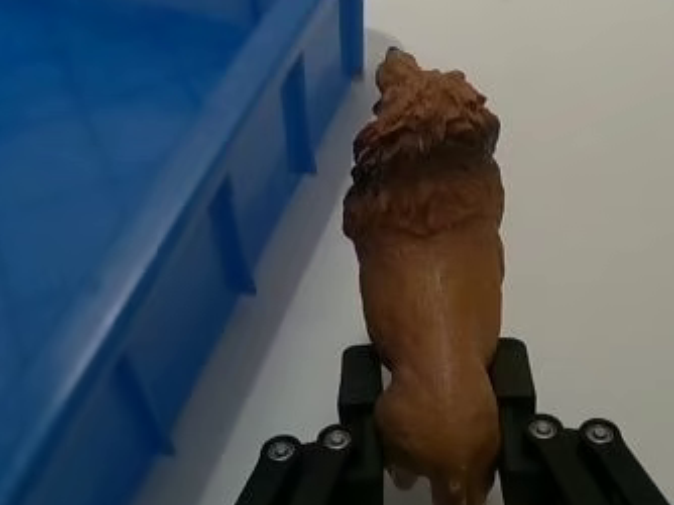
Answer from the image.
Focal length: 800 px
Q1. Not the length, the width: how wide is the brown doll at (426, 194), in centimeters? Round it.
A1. Around 3 cm.

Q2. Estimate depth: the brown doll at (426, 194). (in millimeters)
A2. Around 164 mm.

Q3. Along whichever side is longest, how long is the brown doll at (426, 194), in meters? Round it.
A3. Around 0.08 m.

